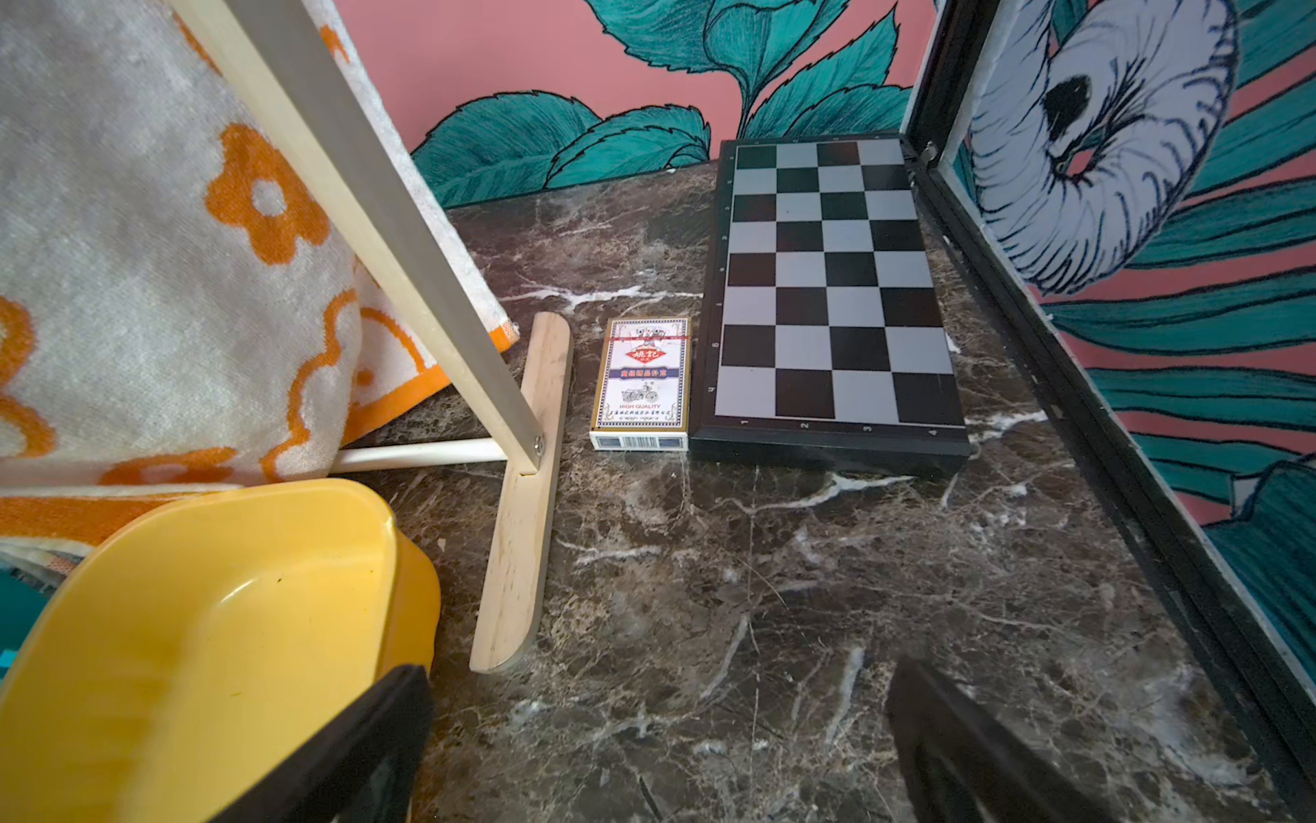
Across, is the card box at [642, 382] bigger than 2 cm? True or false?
true
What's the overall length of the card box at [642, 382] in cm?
8.8 cm
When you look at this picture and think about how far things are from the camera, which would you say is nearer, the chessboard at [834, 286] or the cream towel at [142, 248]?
the cream towel
